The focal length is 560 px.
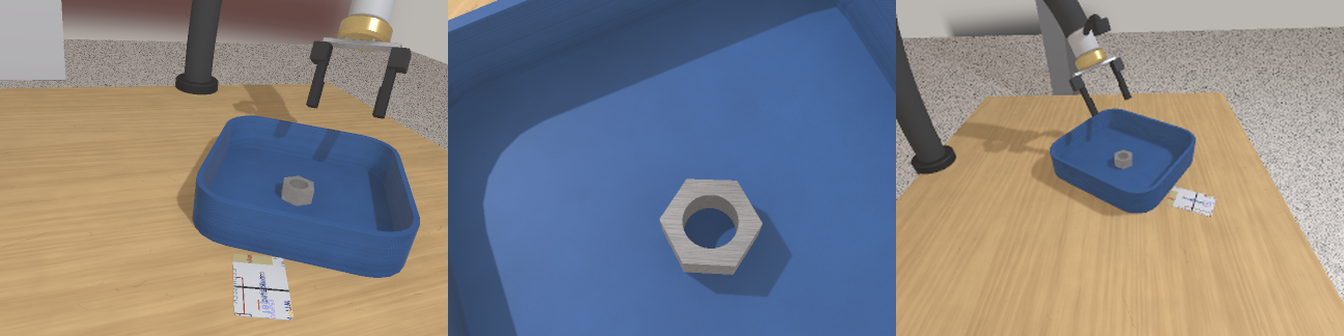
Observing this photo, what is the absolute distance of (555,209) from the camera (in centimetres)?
27.2

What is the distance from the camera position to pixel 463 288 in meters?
0.259

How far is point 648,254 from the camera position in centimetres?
26.1

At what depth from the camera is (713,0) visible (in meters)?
0.310

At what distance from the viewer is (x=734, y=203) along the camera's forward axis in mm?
247

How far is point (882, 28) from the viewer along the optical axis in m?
0.272

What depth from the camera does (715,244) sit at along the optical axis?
26.1 cm

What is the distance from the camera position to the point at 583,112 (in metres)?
0.290
